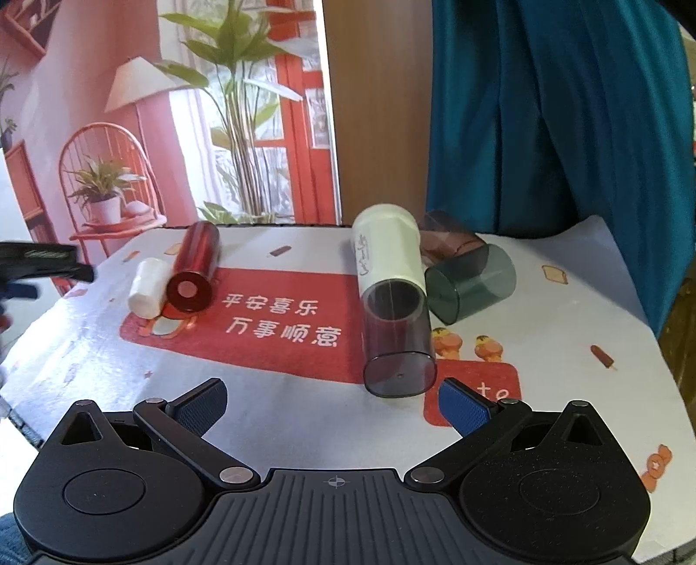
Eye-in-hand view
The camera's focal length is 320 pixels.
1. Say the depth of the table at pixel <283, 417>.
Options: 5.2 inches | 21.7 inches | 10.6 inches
10.6 inches
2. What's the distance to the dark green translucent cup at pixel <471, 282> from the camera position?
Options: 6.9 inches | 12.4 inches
12.4 inches
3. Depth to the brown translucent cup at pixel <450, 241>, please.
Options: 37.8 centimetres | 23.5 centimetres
37.8 centimetres
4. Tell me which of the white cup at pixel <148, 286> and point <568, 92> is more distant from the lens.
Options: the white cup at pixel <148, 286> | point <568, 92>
the white cup at pixel <148, 286>
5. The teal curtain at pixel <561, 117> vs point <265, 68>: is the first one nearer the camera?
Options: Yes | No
Yes
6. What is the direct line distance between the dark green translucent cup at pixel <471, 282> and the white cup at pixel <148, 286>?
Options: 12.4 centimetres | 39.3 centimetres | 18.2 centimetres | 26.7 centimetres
39.3 centimetres
